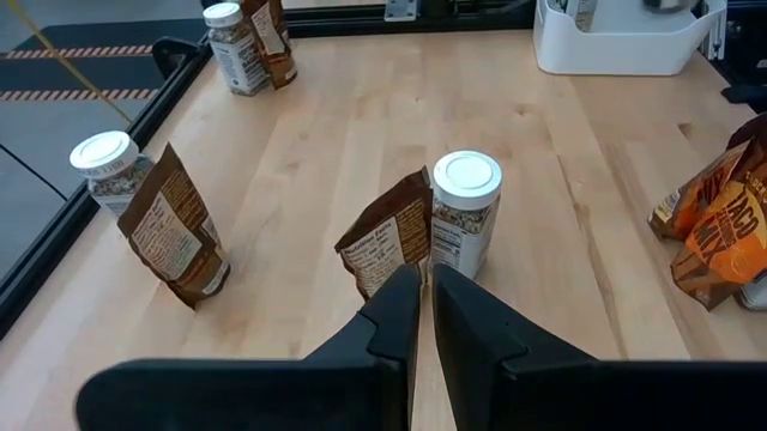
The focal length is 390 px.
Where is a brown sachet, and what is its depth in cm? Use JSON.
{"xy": [385, 241], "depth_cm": 23.9}
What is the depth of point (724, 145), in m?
0.403
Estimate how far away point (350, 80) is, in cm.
53.8
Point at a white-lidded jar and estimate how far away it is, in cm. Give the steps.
Position in the image: (467, 175)
Edges: (433, 213), (495, 214)
Size in pixels = √((495 - 433)² + (214 - 213)²) = 62 px
True size ≈ 4.2 cm
Distance = focal length × true size / size in pixels = 390 × 4.2 / 62 = 26.4 cm
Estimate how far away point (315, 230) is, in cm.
36.9
